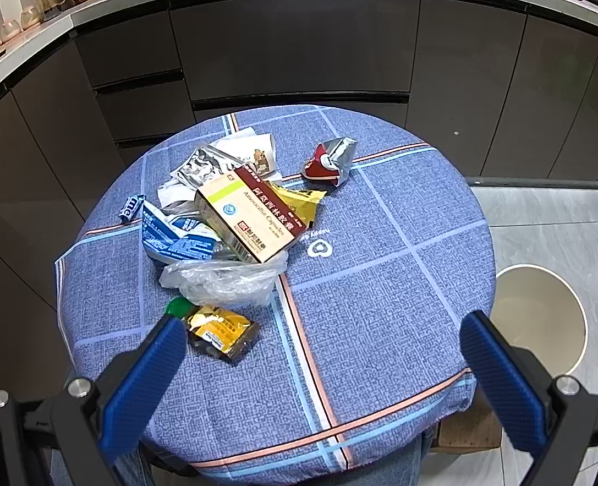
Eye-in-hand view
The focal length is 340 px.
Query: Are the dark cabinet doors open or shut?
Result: The dark cabinet doors are shut.
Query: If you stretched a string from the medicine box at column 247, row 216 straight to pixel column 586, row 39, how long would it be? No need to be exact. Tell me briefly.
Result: Approximately 1167 mm.
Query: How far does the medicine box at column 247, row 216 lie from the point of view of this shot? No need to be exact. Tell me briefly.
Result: About 351 mm from the camera.
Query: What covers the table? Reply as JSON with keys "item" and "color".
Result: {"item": "tablecloth", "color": "blue"}
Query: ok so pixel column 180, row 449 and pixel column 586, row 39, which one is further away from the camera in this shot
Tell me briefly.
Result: My answer is pixel column 586, row 39.
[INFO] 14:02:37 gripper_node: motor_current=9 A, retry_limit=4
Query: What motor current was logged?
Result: The logged motor current was 9 A.
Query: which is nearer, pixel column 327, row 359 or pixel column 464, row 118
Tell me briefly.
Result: pixel column 327, row 359
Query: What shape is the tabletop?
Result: Round
